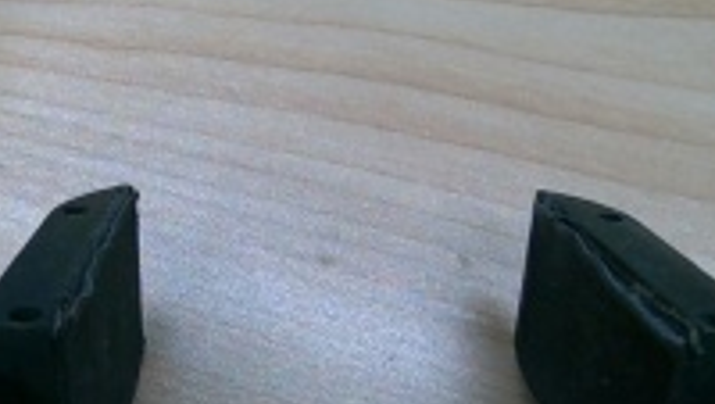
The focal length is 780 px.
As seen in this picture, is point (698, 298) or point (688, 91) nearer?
point (698, 298)

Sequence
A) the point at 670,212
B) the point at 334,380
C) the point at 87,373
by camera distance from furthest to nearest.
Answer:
the point at 670,212 > the point at 334,380 > the point at 87,373

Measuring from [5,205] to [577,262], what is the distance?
0.269ft

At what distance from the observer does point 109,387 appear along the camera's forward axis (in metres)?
0.08

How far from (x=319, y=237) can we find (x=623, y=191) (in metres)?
0.05

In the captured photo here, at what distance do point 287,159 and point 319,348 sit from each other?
0.03 metres

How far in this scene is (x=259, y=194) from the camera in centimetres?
11.9

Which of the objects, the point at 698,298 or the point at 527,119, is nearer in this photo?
the point at 698,298

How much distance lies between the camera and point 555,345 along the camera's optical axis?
88 millimetres

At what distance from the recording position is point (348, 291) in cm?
11.2

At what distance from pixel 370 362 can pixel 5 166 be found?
6.4cm

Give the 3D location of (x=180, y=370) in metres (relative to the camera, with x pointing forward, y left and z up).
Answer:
(0.104, 0.024, -0.023)

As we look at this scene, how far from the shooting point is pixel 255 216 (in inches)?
4.61

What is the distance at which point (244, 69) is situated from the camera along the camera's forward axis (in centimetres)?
13.1

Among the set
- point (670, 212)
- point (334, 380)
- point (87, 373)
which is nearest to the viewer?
point (87, 373)

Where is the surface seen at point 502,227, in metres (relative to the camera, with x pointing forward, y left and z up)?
(0.121, -0.021, -0.004)

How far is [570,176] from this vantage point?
4.99 inches

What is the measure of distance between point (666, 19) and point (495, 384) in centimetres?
7.8

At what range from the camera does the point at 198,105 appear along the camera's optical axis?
127mm

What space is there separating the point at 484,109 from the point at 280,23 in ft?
0.13

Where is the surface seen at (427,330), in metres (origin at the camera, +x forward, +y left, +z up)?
(0.110, -0.009, -0.018)

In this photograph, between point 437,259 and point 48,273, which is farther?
point 437,259

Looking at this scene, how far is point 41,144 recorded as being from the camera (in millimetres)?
120
